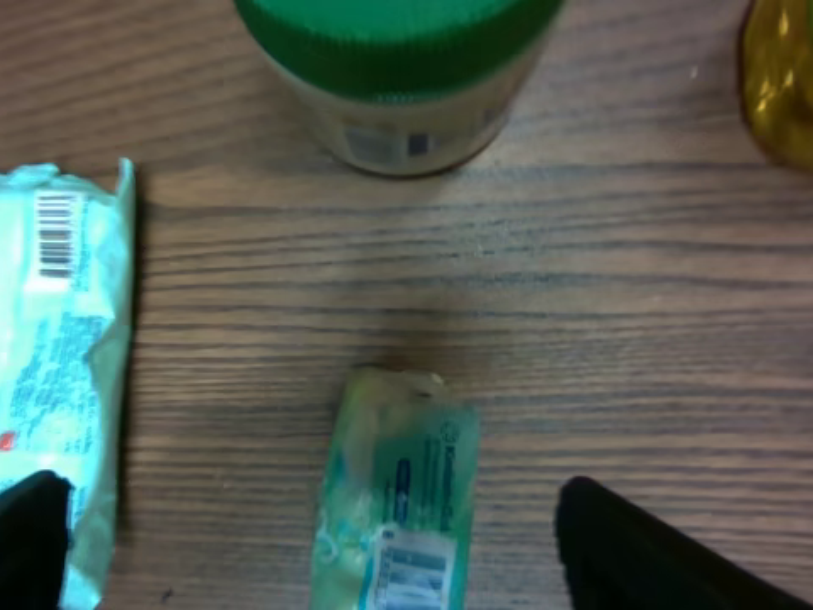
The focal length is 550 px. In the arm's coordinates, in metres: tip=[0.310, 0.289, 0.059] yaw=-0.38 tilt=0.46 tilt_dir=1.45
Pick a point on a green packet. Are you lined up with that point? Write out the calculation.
Green packet: at (397, 505)
Where the gripper would land: (338, 470)
Gap right in the image ≈ 0.012 m
Gap up in the image ≈ -0.006 m
Image right, in the arm's axes = (cos(yaw), sin(yaw)) = (cos(-0.38), sin(-0.38)) = (0.929, -0.371)
Image up, in the arm's axes = (-sin(yaw), cos(yaw)) = (0.371, 0.929)
Move = gap right × image right + gap up × image up = 0.012 × (0.929, -0.371) + (-0.006) × (0.371, 0.929) = (0.009, -0.010) m
Target = tip + move = (0.310, 0.289) + (0.009, -0.010) = (0.319, 0.279) m
Distance to move = √(0.009² + (-0.010)²) = 0.013 m
Lined up (within 0.02 m)? 0.013 < 0.02, so yes
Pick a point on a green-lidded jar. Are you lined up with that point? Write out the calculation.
Green-lidded jar: at (405, 70)
Where the gripper would land: (338, 470)
Gap right in the image ≈ 0.014 m
Gap up in the image ≈ 0.071 m
Image right, in the arm's axes = (cos(yaw), sin(yaw)) = (cos(-0.38), sin(-0.38)) = (0.929, -0.371)
Image up, in the arm's axes = (-sin(yaw), cos(yaw)) = (0.371, 0.929)
Move = gap right × image right + gap up × image up = 0.014 × (0.929, -0.371) + 0.071 × (0.371, 0.929) = (0.039, 0.061) m
Target = tip + move = (0.310, 0.289) + (0.039, 0.061) = (0.349, 0.350) m
Distance to move = √(0.039² + 0.061²) = 0.072 m
Lined up (within 0.02 m)? 0.072 ≥ 0.02, so no
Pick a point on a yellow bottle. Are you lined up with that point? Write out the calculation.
Yellow bottle: at (808, 41)
Where the gripper would land: (338, 470)
Gap right in the image ≈ 0.104 m
Gap up in the image ≈ 0.094 m
Image right, in the arm's axes = (cos(yaw), sin(yaw)) = (cos(-0.38), sin(-0.38)) = (0.929, -0.371)
Image up, in the arm's axes = (-sin(yaw), cos(yaw)) = (0.371, 0.929)
Move = gap right × image right + gap up × image up = 0.104 × (0.929, -0.371) + 0.094 × (0.371, 0.929) = (0.131, 0.049) m
Target = tip + move = (0.310, 0.289) + (0.131, 0.049) = (0.441, 0.338) m
Distance to move = √(0.131² + 0.049²) = 0.140 m
Lined up (within 0.02 m)? 0.140 ≥ 0.02, so no
